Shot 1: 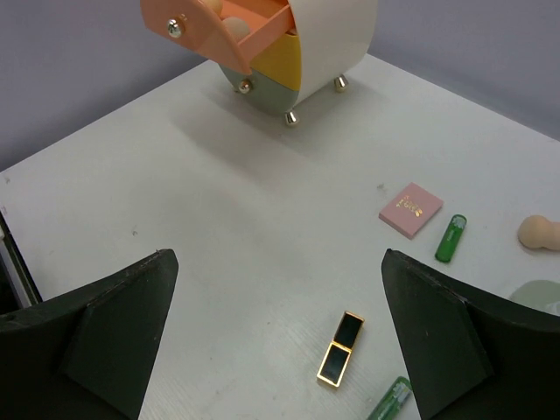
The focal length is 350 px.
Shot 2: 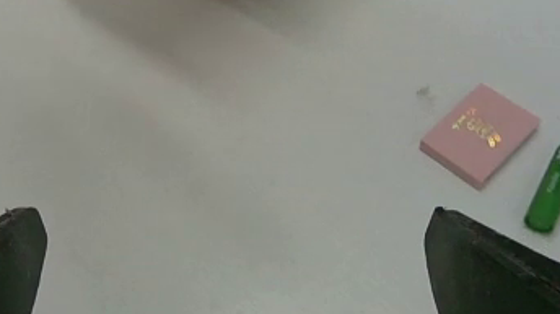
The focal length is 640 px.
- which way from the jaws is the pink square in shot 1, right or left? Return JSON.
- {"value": "right"}
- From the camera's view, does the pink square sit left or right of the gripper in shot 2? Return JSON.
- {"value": "right"}
